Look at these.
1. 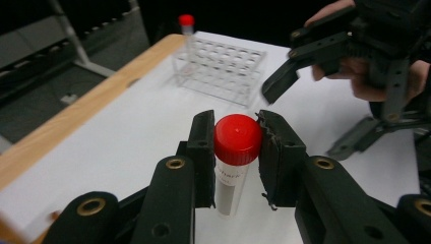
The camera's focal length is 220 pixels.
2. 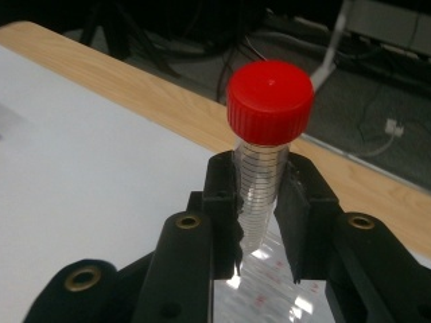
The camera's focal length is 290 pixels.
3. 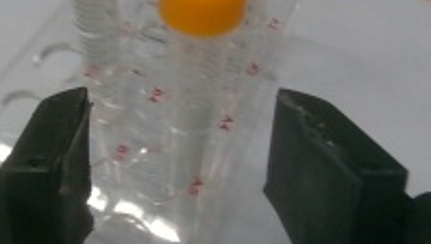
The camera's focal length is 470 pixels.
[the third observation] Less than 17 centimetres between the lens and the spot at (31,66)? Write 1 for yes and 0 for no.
0
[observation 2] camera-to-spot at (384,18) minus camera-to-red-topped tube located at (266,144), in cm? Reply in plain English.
Around 122.8 centimetres, I think.
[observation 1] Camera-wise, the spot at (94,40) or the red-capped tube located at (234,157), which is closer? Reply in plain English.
It looks like the red-capped tube located at (234,157) is nearer.
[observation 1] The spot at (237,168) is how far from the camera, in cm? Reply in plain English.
About 9.4 centimetres.
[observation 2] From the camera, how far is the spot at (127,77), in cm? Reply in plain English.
The camera is 45.3 centimetres from the spot at (127,77).
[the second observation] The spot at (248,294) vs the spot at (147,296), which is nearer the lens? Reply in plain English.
The spot at (147,296) is nearer.
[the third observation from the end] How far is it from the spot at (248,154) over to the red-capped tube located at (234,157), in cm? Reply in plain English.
That's roughly 0.6 centimetres.
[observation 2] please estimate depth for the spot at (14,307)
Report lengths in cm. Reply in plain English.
The camera is 22.4 centimetres from the spot at (14,307).
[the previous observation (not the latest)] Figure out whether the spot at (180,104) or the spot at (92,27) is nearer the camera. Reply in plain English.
The spot at (180,104) is closer.
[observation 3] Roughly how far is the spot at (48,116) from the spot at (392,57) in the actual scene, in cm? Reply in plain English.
Around 22.3 centimetres, point to point.
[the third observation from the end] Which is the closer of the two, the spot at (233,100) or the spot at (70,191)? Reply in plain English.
The spot at (70,191).
